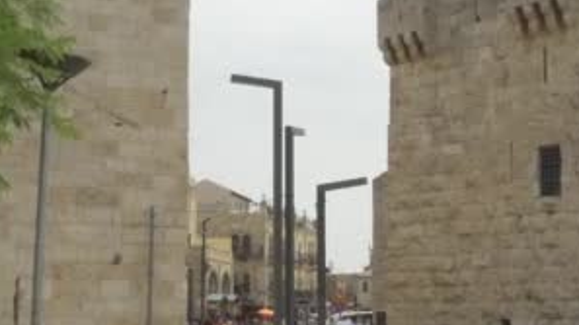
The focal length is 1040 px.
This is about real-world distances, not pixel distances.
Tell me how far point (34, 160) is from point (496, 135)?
1091cm

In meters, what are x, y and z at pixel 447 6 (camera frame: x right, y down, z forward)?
(4.00, -3.96, 26.19)

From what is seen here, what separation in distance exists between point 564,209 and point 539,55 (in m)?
3.70

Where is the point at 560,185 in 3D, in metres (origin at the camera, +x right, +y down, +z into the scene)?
(6.07, 0.53, 22.95)

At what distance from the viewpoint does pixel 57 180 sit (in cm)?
1904

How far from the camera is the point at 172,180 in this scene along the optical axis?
779 inches

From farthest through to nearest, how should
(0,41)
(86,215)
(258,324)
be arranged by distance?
(258,324) > (86,215) > (0,41)

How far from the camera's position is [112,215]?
63.4 ft

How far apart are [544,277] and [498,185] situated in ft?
8.56

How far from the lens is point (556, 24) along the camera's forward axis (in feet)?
76.7

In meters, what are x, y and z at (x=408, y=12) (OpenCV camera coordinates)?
(3.09, -3.91, 26.97)

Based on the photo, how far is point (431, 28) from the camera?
1038 inches

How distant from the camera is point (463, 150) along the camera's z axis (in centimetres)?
2537

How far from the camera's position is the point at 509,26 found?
24471mm

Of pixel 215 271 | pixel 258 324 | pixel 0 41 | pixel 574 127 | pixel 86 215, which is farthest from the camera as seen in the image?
pixel 215 271

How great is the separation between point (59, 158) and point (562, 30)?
11508mm

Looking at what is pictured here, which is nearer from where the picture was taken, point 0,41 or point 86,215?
point 0,41

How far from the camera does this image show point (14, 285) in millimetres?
18594

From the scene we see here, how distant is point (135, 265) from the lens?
19.4m

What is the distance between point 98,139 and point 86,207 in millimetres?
1250

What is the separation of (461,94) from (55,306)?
37.9ft

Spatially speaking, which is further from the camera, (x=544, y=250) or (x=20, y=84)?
(x=544, y=250)
